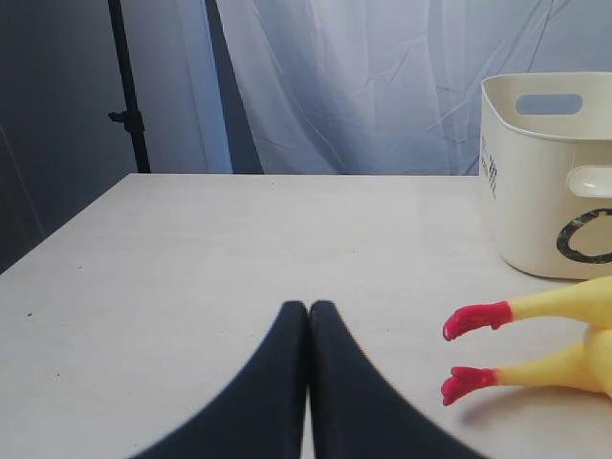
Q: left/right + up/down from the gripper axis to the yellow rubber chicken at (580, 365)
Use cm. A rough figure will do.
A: You'd move 18 centimetres to the right and 14 centimetres down.
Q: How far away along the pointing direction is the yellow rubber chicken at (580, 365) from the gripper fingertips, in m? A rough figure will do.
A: The yellow rubber chicken at (580, 365): 0.16 metres.
